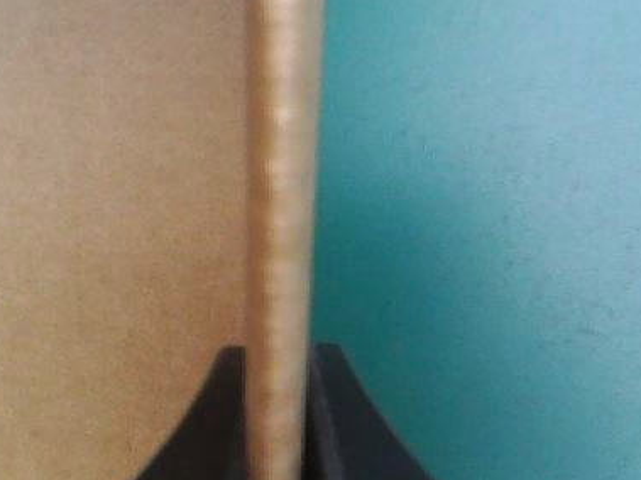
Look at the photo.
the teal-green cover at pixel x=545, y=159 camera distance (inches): 12.6
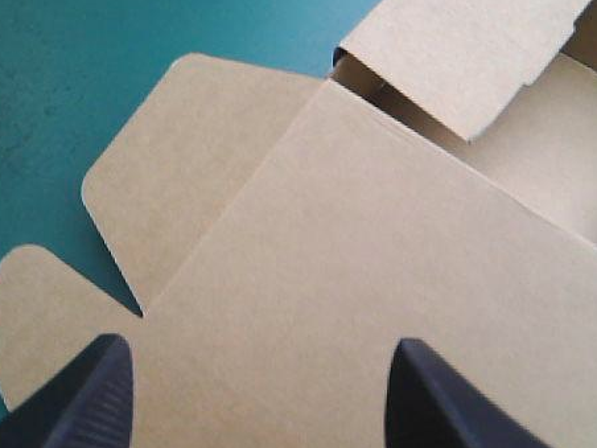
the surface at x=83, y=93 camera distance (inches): 19.2
